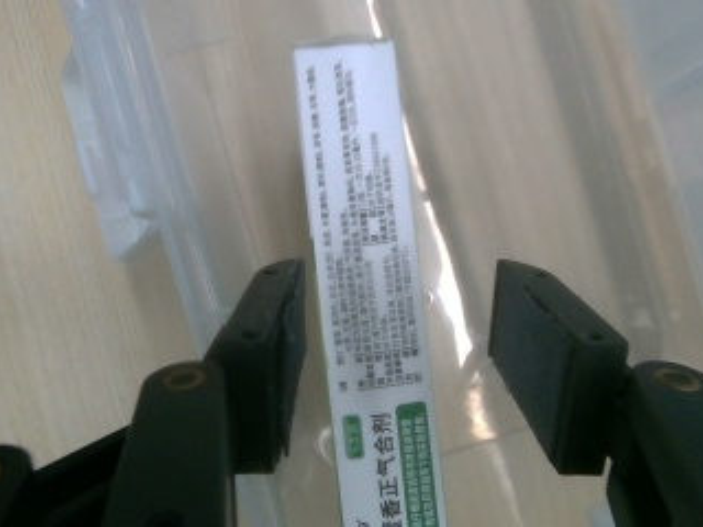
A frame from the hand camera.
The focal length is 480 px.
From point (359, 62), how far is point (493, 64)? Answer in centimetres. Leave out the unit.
12.7
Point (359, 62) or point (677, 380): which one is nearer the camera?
point (677, 380)
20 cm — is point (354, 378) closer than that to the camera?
yes
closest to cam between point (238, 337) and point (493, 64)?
point (238, 337)
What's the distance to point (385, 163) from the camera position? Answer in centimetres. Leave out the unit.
12.4
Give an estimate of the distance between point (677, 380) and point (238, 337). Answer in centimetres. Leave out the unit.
6.6
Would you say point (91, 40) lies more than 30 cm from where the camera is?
no
